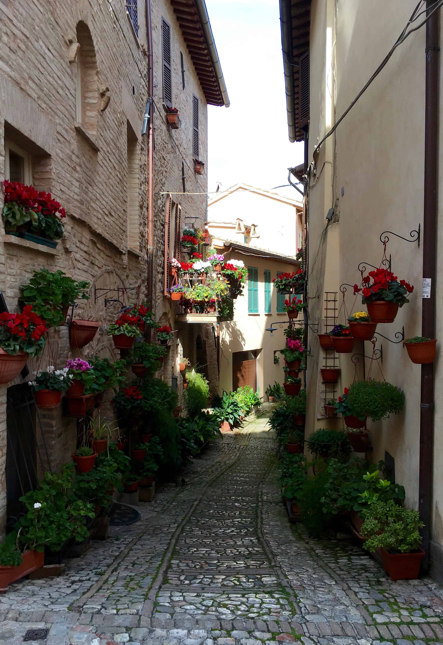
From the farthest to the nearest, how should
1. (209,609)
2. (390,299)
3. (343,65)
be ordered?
1. (343,65)
2. (390,299)
3. (209,609)

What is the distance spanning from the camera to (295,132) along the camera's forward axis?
17.3 metres

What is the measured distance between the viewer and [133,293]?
9.78 meters

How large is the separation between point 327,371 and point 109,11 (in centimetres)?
625

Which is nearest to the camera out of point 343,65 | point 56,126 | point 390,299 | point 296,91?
point 390,299

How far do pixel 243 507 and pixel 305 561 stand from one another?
316cm

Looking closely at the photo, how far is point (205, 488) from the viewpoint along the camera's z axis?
31.9 feet

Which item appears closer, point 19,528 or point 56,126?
point 19,528

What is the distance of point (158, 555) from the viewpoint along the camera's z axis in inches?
219

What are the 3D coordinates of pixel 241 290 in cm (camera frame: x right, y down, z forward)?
(58, -94, 1589)

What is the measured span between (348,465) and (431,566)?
1620 millimetres

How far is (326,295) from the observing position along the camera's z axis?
8.72m

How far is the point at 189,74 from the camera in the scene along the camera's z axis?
16.3 meters

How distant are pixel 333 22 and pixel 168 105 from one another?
18.2 ft

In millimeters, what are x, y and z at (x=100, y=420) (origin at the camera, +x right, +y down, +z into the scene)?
(-1696, 1379, 7597)

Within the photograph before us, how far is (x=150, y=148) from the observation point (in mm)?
11124

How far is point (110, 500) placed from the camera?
19.4ft

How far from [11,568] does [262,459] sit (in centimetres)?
908

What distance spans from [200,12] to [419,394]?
12.9m

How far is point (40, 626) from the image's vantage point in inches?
133

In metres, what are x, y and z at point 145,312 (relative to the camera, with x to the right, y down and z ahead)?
(-1.16, -0.15, 8.22)

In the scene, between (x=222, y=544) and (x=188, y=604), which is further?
(x=222, y=544)

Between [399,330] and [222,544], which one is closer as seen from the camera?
[399,330]
